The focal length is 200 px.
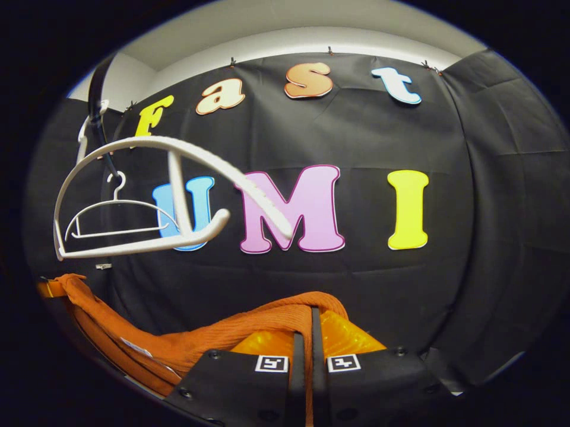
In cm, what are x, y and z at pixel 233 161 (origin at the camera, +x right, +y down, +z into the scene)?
(-18.7, -21.0, 63.8)

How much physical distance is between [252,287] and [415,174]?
71.9 cm

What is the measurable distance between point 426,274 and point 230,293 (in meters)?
0.723

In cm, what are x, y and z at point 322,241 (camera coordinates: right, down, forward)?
(11.6, 9.9, 56.9)

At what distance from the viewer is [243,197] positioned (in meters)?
0.625

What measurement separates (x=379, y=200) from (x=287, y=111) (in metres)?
0.484

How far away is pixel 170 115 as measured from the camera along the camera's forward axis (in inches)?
26.16

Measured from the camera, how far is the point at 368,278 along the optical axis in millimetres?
536

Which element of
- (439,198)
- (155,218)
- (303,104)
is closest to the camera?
(439,198)

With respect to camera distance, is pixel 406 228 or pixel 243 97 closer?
pixel 406 228

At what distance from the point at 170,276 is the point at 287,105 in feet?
3.023

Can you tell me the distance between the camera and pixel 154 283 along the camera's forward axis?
70.6 cm

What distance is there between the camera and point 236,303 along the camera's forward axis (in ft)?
2.044

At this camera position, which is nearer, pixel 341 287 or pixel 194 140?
pixel 341 287

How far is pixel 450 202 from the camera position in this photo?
1.576ft

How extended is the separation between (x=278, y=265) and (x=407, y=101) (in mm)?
875

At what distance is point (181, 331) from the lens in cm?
70.4

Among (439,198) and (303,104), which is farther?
(303,104)

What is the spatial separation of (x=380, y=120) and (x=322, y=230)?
0.494 meters

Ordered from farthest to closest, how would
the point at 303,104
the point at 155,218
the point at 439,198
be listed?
the point at 155,218
the point at 303,104
the point at 439,198

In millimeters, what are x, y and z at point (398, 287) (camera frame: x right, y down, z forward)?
(384, 289, 516)

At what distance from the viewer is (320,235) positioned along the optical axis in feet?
1.872

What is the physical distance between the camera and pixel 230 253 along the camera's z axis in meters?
0.627
